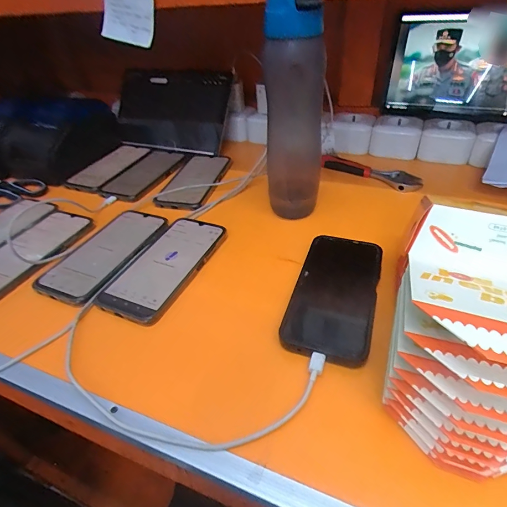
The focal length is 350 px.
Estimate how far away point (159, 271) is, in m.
0.405
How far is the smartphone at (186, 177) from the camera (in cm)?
57.5
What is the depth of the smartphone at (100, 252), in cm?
43.7
